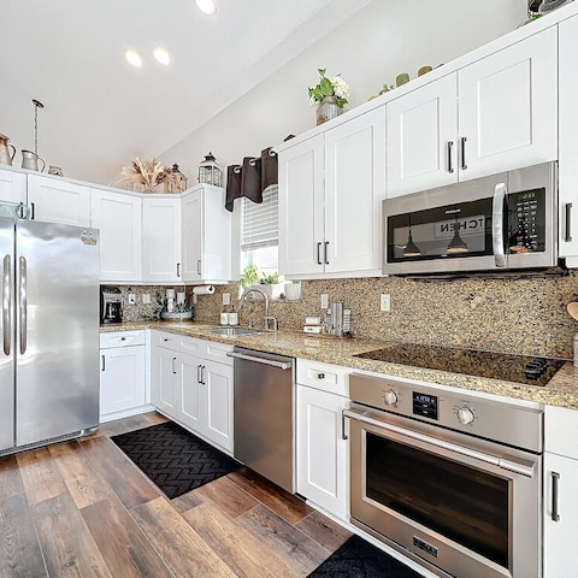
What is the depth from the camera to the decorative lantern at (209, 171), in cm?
366.4
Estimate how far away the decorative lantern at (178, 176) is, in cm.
401.8
